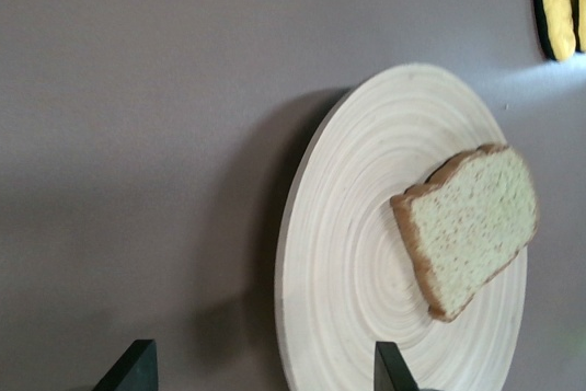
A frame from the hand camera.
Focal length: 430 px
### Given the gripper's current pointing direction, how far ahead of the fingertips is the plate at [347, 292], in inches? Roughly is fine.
5 in.

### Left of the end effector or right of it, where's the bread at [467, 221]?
Right.

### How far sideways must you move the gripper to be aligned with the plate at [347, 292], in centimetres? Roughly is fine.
Right 5 cm.

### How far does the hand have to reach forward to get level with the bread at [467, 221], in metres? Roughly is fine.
0.19 m.

